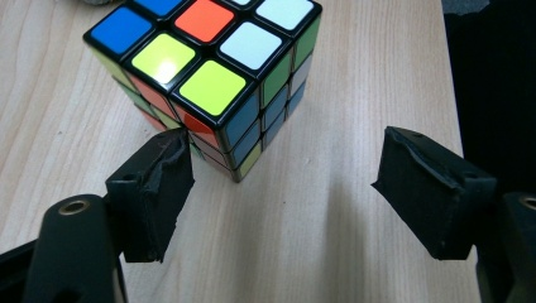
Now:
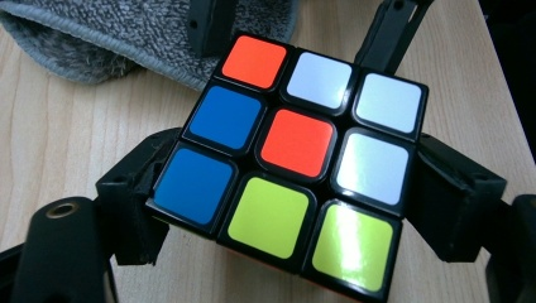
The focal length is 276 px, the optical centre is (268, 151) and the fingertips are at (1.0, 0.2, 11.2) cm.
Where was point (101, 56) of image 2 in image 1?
out of view
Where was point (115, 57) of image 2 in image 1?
out of view
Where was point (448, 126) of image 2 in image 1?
[386, 70]
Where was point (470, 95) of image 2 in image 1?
[412, 46]
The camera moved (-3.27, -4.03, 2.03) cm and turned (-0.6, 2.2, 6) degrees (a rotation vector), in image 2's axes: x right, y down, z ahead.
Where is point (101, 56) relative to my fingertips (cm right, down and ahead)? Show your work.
In image 1: out of view, so can't triangulate
Depth: about 12.5 cm
Right of the camera = (x - centre x) * depth / focal length = (101 - 268) * 12.5 / 276 = -7.6 cm
Down from the camera = (y - centre y) * depth / focal length = (56 - 151) * 12.5 / 276 = -4.3 cm
From the fingertips = (right, down, depth) - fingertips = (-7.6, -4.3, 12.5) - (1.0, 0.2, 11.2) = (-8.6, -4.5, 1.3) cm
Between the fingers? no
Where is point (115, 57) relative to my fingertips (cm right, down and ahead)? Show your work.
In image 1: out of view, so can't triangulate
Depth: about 12.8 cm
Right of the camera = (x - centre x) * depth / focal length = (115 - 268) * 12.8 / 276 = -7.1 cm
Down from the camera = (y - centre y) * depth / focal length = (57 - 151) * 12.8 / 276 = -4.4 cm
From the fingertips = (right, down, depth) - fingertips = (-7.1, -4.4, 12.8) - (1.0, 0.2, 11.2) = (-8.1, -4.6, 1.6) cm
Between the fingers? no
